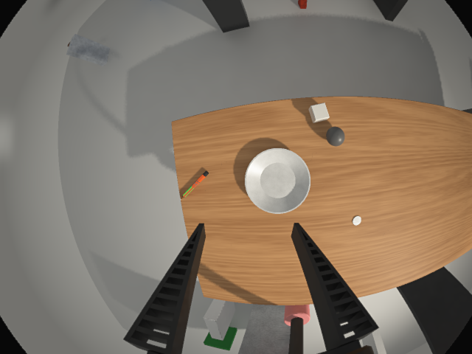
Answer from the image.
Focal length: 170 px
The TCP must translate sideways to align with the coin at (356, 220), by 28.5 centimetres right.
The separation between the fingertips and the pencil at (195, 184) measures 31.8 centimetres.
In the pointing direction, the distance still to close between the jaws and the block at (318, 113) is 22.7 centimetres.
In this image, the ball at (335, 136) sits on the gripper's right.
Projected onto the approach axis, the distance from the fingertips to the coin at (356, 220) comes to 16.9 centimetres.
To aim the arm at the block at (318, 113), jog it 15.8 centimetres right and 10.0 centimetres up.
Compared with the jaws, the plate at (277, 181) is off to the right.
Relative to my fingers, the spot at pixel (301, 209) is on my right.
